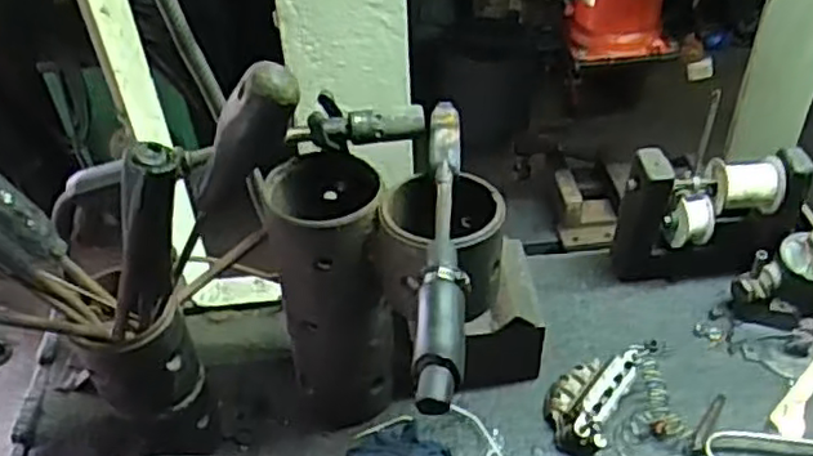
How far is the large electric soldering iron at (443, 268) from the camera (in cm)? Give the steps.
Edge pixels: (453, 104), (435, 414)
Physical span across the view ≈ 20.4 cm
Apparent span = sqrt((453 - 435)^2 + (414 - 104)^2) = 311 px
Focal length ≈ 780 px
Depth = focal length * physical span / apparent span = 780 * 20.4 / 311 = 51.2 cm
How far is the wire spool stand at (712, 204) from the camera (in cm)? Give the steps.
Edge pixels: (617, 212), (802, 212)
Physical span across the view ≈ 18.6 cm
Apparent span = 802 - 617 = 185 px
Depth = focal length * physical span / apparent span = 780 * 18.6 / 185 = 78.4 cm
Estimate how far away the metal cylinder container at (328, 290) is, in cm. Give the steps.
Edge pixels: (318, 151), (344, 426)
Physical span across the view ≈ 22.9 cm
Apparent span = sqrt((344 - 318)^2 + (426 - 151)^2) = 276 px
Depth = focal length * physical span / apparent span = 780 * 22.9 / 276 = 64.7 cm
